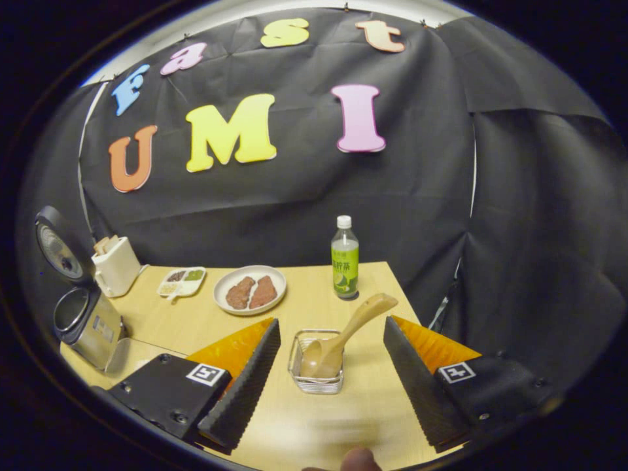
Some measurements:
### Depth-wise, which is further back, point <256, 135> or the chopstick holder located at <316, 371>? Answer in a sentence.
Of point <256, 135> and the chopstick holder located at <316, 371>, the one farther from the camera is point <256, 135>.

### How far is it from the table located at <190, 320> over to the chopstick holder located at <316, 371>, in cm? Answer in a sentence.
Going straight from the table located at <190, 320> to the chopstick holder located at <316, 371> covers 36.9 cm.

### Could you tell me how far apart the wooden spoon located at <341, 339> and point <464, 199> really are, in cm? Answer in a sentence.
Going straight from the wooden spoon located at <341, 339> to point <464, 199> covers 78.2 cm.

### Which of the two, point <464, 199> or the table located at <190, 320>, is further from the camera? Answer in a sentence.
Comparing the table located at <190, 320> and point <464, 199>, the more distant object is point <464, 199>.

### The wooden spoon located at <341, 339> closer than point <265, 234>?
Yes

